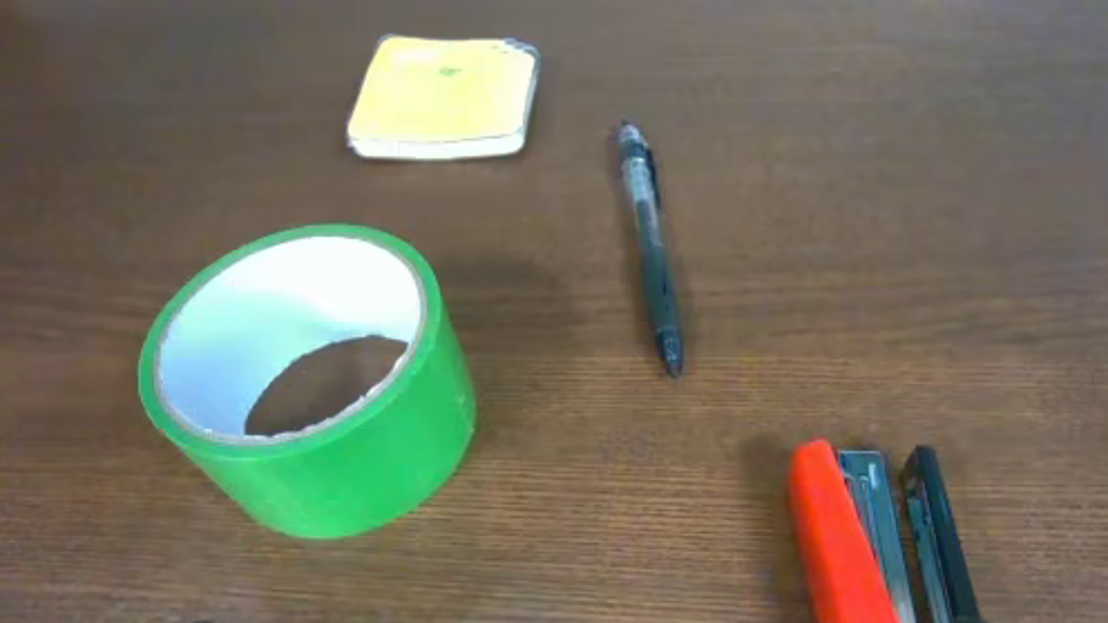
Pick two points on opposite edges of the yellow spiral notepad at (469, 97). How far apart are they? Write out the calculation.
Physical size ≈ 8.6 cm
Edge pixels: (358, 97), (532, 97)
Apparent size = 532 - 358 = 174 px
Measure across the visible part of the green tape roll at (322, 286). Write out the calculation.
Physical size ≈ 9.7 cm
Edge pixels: (253, 244), (358, 531)
Apparent size = sqrt((358 - 253)^2 + (531 - 244)^2) = 306 px
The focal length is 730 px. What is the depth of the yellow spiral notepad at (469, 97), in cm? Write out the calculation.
Distance from the camera = focal length * physical size / apparent size = 730 * 8.6 / 174 = 36.1 cm
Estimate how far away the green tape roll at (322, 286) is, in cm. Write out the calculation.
Distance from the camera = focal length * physical size / apparent size = 730 * 9.7 / 306 = 23.1 cm
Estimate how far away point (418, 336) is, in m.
0.205
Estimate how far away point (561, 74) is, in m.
0.366
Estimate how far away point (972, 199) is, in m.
0.291
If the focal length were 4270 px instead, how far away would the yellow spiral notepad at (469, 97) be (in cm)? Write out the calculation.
Distance from the camera = focal length * physical size / apparent size = 4270 * 8.6 / 174 = 211.0 cm
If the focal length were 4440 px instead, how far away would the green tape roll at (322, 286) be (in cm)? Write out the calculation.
Distance from the camera = focal length * physical size / apparent size = 4440 * 9.7 / 306 = 140.7 cm
